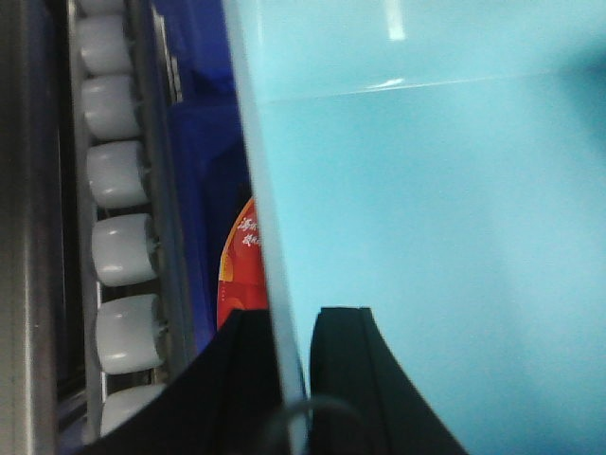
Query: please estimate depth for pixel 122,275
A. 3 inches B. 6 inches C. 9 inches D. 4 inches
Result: C.
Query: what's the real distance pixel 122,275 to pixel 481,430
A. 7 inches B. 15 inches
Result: A.
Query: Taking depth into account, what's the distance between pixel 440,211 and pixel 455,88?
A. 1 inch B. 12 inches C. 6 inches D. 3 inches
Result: D.
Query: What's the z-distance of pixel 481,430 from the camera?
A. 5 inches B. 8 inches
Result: B.
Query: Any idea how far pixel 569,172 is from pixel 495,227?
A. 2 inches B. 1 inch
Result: A.
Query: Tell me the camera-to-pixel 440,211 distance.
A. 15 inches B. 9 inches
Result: B.
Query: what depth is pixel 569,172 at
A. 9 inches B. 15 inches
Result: A.
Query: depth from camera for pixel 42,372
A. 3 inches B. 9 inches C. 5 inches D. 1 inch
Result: B.
